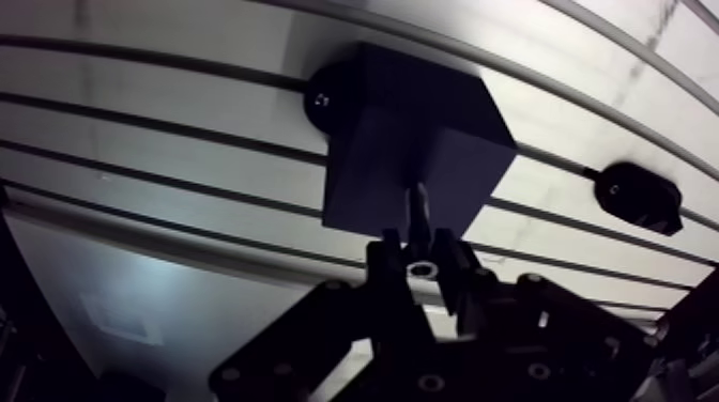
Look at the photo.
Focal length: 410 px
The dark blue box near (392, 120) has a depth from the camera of 6.5in.
